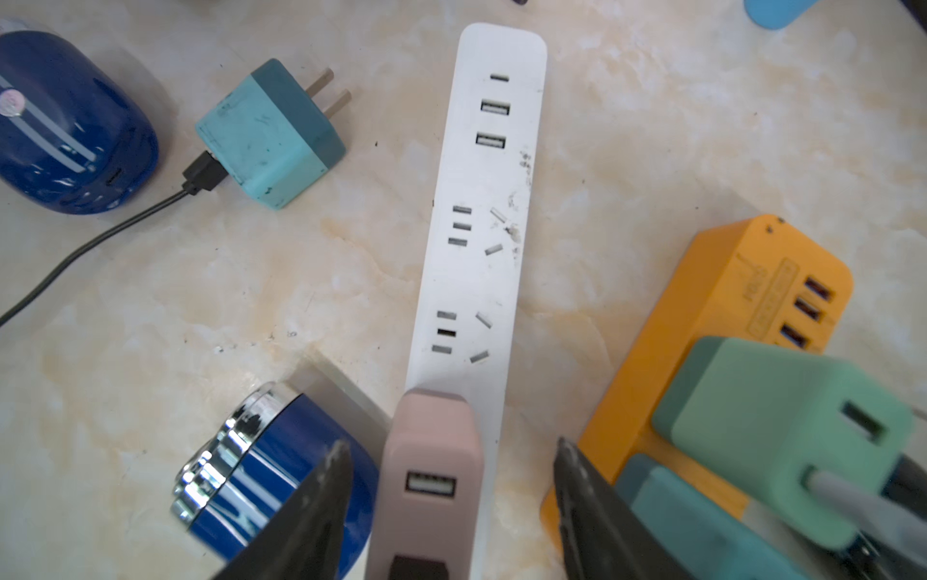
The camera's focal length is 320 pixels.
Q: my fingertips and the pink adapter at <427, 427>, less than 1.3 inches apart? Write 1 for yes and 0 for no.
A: 1
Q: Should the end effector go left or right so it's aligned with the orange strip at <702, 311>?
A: To grasp the orange strip at <702, 311>, the jaws have to slide right.
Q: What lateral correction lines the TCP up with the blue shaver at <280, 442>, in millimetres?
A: The lateral move that lines the hand up with the blue shaver at <280, 442> is 63 millimetres left.
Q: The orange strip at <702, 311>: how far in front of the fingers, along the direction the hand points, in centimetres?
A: Ignoring sideways offset, the orange strip at <702, 311> is ahead of the fingertips along the approach axis by 4.9 centimetres.
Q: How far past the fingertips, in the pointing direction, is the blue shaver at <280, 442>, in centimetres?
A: Counting only the direction the gripper points, the blue shaver at <280, 442> is ahead of the jaw tips by 1.7 centimetres.
